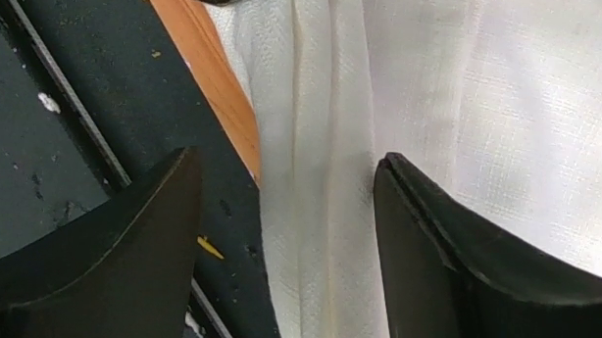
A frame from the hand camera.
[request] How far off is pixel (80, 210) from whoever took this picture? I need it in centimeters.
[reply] About 19.5 centimeters.
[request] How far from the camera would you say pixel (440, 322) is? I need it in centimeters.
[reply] About 8.5 centimeters.
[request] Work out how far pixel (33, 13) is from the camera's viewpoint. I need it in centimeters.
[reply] About 19.1 centimeters.
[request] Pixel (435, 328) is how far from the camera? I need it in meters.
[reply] About 0.087 meters.
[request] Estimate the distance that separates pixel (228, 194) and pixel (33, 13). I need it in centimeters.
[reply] About 8.6 centimeters.
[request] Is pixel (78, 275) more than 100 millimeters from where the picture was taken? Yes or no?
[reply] No.
